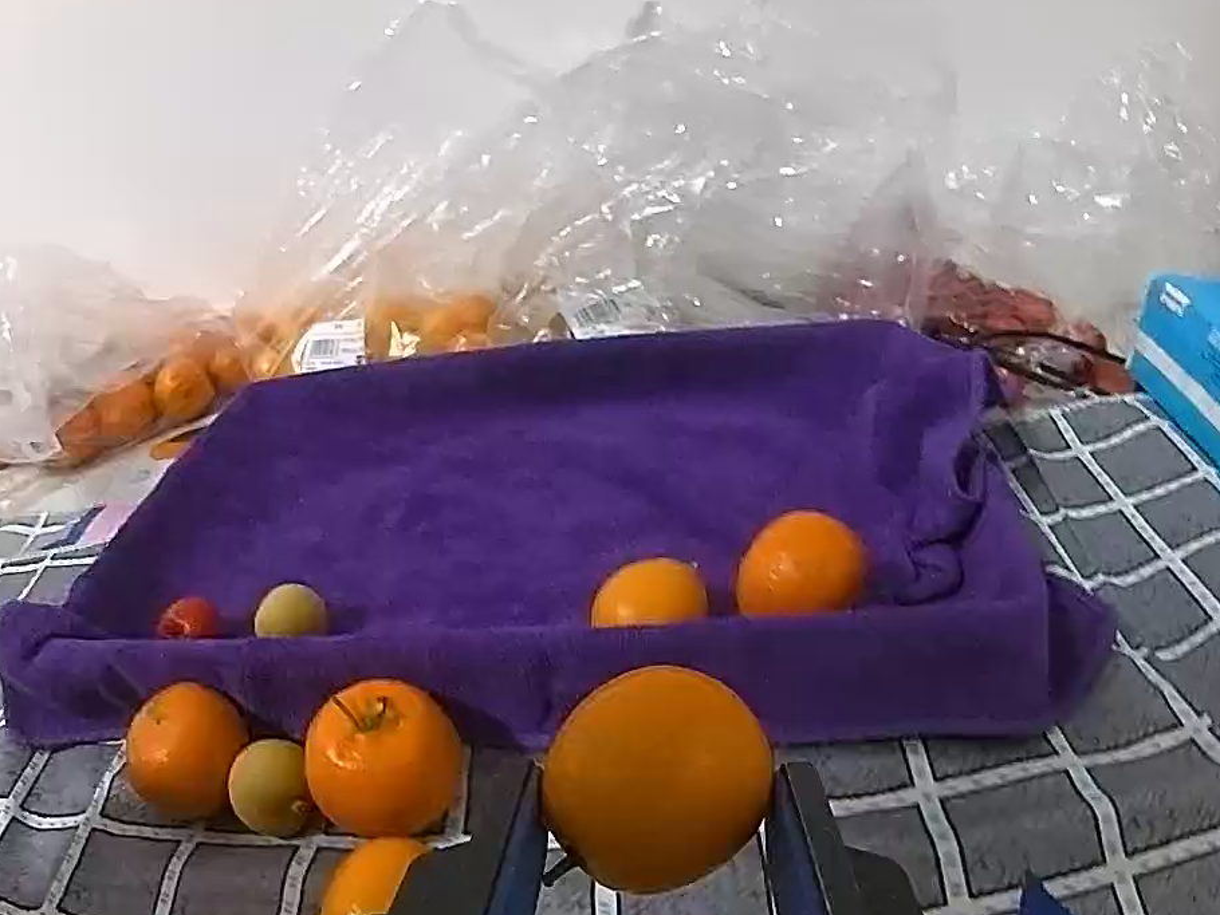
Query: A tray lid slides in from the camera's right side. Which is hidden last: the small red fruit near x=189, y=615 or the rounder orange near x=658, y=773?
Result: the small red fruit
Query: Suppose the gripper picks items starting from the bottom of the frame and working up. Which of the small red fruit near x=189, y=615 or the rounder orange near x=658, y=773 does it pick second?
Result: the small red fruit
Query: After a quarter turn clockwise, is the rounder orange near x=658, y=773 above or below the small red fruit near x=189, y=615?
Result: below
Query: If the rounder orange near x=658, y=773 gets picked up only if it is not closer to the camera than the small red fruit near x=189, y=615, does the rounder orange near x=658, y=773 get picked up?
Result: no
